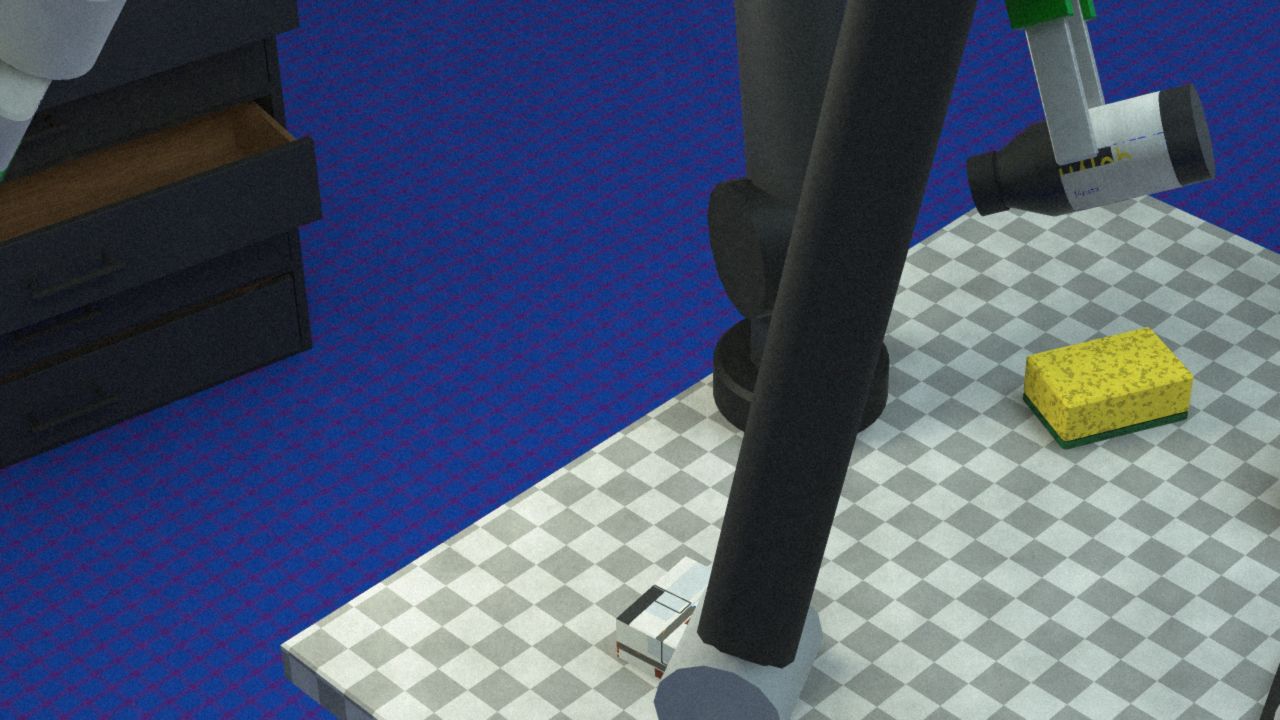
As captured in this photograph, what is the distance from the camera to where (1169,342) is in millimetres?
1668

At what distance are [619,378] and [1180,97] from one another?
6.300 feet

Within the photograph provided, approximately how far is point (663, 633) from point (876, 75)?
0.483 metres

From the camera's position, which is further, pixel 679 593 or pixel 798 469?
pixel 679 593

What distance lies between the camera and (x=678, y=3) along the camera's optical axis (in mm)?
3827

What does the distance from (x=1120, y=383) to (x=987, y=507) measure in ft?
0.411

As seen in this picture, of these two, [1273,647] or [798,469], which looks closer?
[798,469]

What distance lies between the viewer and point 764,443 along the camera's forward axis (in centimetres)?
114.8

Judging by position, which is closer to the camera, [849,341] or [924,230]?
[849,341]

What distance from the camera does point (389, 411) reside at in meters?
3.004

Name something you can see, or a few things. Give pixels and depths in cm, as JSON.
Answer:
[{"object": "bottle", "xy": [1121, 168], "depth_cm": 116.2}]

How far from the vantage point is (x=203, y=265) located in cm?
293.4

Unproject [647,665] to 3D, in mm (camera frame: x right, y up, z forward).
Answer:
(4, -176, 1415)

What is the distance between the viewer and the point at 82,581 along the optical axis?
2762mm

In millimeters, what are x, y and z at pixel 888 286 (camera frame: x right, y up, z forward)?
(110, 32, 1085)

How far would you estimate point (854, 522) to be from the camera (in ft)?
4.996

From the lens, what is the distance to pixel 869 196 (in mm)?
1046

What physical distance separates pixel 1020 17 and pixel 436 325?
6.718ft
